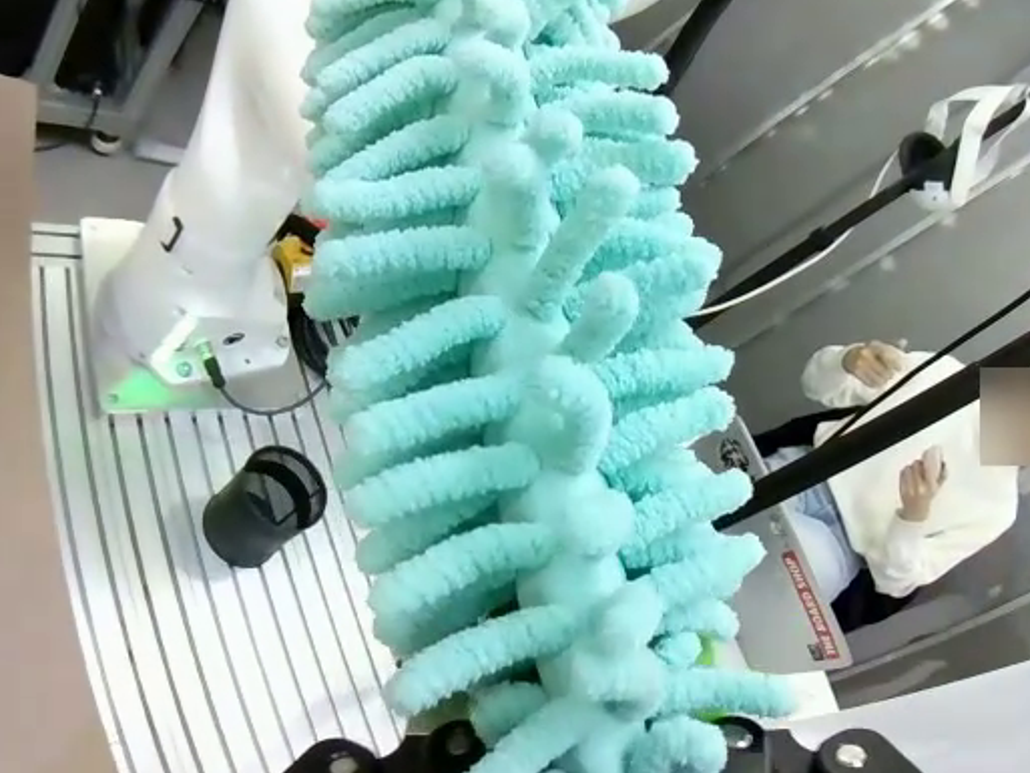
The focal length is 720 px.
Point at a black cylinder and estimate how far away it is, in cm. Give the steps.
Pixel: (272, 500)
Opposite edges: (233, 478), (291, 536)
Apparent size = sqrt((291 - 233)^2 + (536 - 478)^2) = 82 px
Actual size: about 6.0 cm
Distance from the camera = focal length * actual size / apparent size = 720 * 6.0 / 82 = 52.7 cm
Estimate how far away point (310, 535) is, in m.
0.60
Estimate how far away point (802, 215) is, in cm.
221.4
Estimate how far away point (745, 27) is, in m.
2.20
